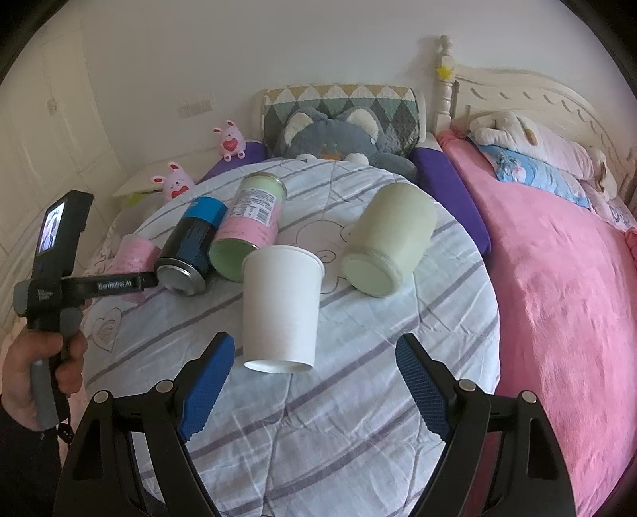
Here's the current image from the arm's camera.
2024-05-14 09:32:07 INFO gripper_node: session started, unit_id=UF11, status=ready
What's the distance to the spot at pixel (268, 320) from the camera position? I need it in mm. Reply in plain English.
Answer:
168 millimetres from the camera.
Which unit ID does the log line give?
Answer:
The log line gives the unit ID as UF11.
i need the depth for the white paper cup at (281, 314)
I need it in mm. Reply in plain English.
Answer:
Roughly 170 millimetres from the viewpoint.
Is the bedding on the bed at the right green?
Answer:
No, the bedding on that bed is pink.
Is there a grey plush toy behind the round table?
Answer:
Yes, a grey plush toy is sitting behind the table.
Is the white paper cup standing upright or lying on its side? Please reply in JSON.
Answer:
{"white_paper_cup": "upright"}
